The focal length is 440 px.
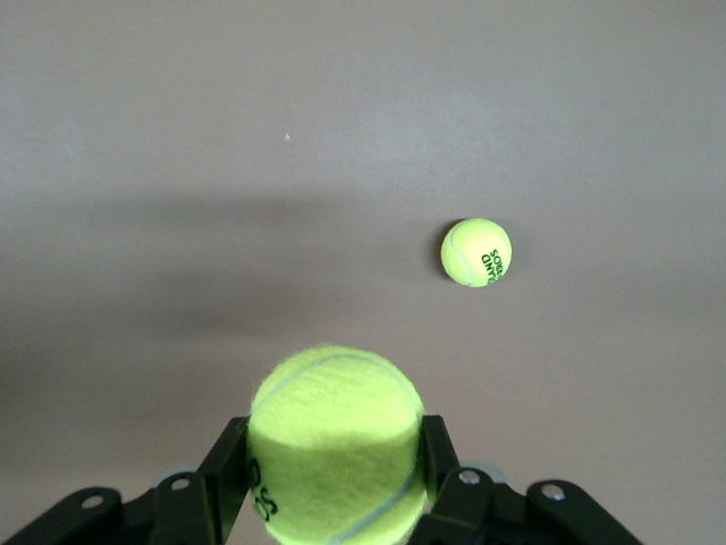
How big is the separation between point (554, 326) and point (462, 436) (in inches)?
6.59

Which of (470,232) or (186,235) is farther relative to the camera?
(186,235)

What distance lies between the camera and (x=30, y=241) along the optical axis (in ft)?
1.464

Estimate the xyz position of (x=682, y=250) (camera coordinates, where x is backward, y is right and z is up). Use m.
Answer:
(-0.480, 0.350, 0.026)

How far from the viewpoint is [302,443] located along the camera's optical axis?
127mm

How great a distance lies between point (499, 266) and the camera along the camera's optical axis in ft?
1.353

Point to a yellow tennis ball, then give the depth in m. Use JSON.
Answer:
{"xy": [335, 442], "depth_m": 0.127}

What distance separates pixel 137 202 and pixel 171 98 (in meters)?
0.109

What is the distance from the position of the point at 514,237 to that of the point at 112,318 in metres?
0.439

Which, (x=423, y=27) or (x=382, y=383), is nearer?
(x=382, y=383)

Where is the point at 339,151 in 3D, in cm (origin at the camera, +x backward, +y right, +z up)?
(-44.1, -2.6, 12.3)

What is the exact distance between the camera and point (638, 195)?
0.464m

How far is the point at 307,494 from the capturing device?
0.411 ft

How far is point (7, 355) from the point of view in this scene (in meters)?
0.472

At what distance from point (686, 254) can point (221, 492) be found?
1.778 feet

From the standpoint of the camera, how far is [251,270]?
18.27 inches

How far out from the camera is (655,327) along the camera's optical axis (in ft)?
1.637

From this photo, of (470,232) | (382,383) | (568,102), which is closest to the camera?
(382,383)
